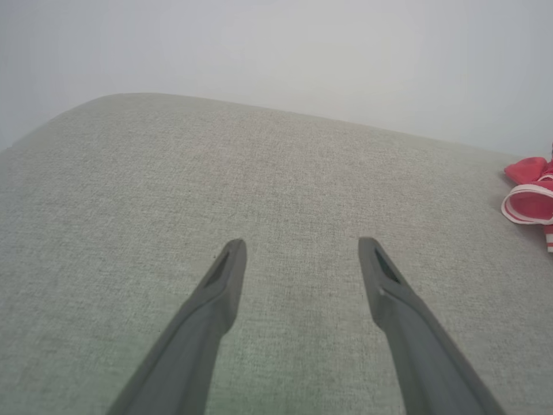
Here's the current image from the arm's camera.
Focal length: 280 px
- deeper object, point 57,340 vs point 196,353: Point 57,340
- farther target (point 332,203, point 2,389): Point 332,203
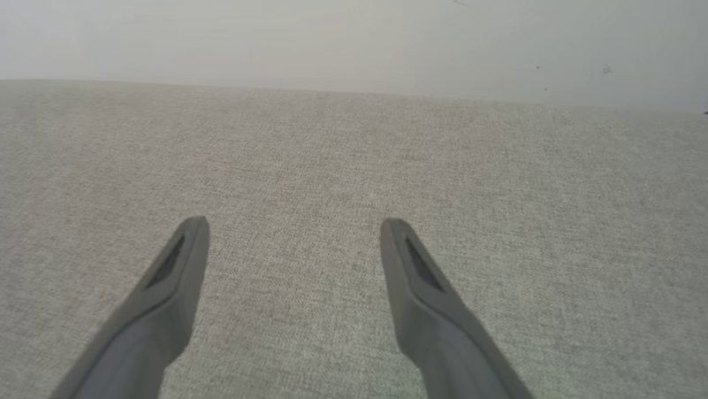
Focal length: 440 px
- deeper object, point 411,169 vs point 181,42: Point 181,42
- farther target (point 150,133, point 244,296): Point 150,133
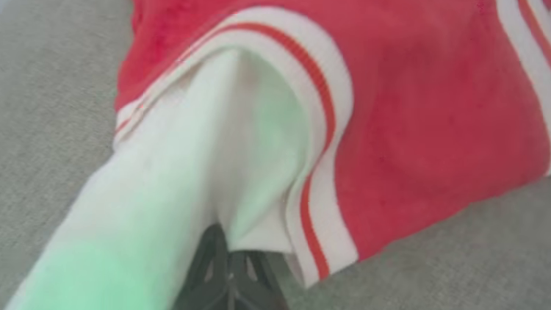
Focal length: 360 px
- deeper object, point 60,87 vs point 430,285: Point 60,87
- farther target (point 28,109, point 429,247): Point 28,109
